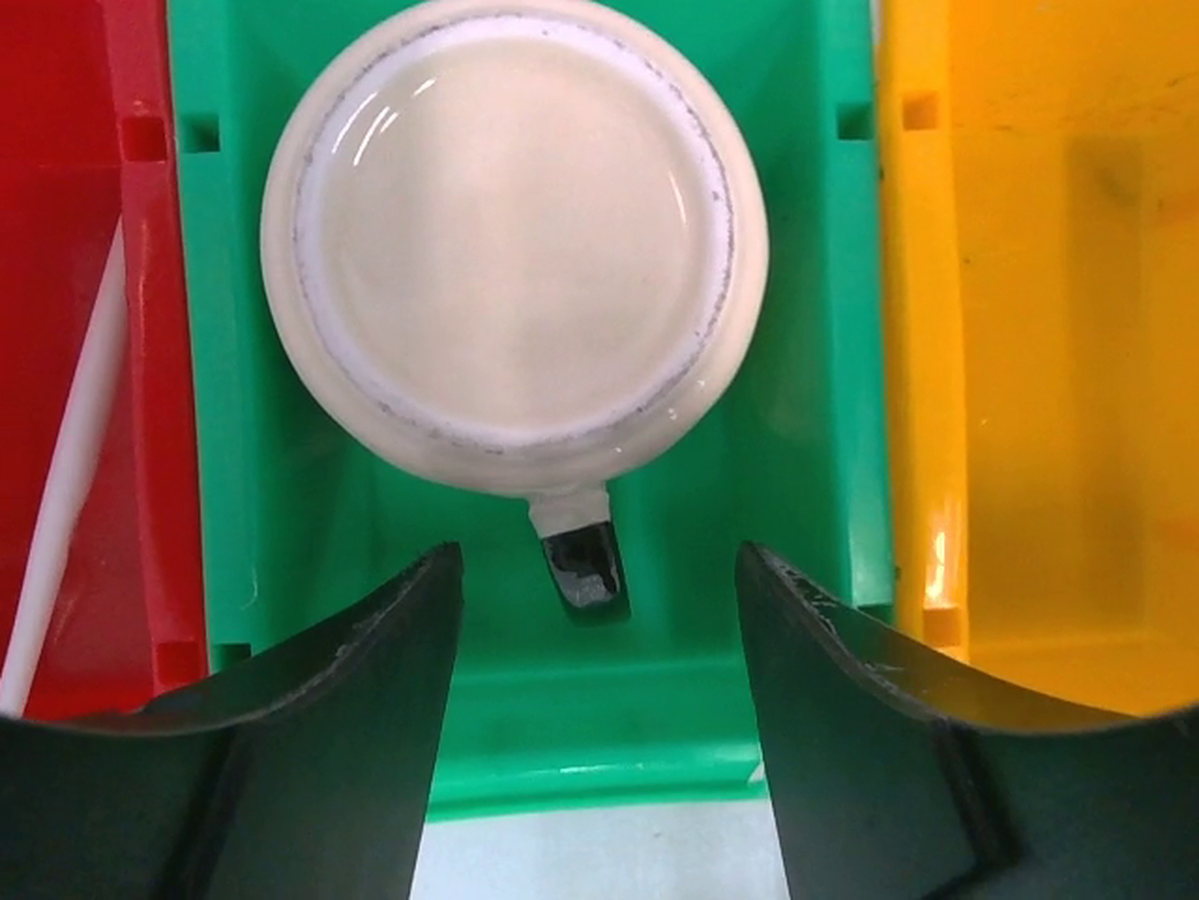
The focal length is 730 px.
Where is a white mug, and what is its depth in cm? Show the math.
Position in the image: (514, 214)
Edges: (313, 84), (714, 399)
Size in the image = sqrt((714 - 313)^2 + (399 - 84)^2) = 510 px
Actual size: about 8.3 cm
Depth = focal length * actual size / size in the image = 730 * 8.3 / 510 = 11.9 cm
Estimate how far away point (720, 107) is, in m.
0.122
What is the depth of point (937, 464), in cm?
13.0
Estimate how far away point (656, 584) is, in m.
0.210
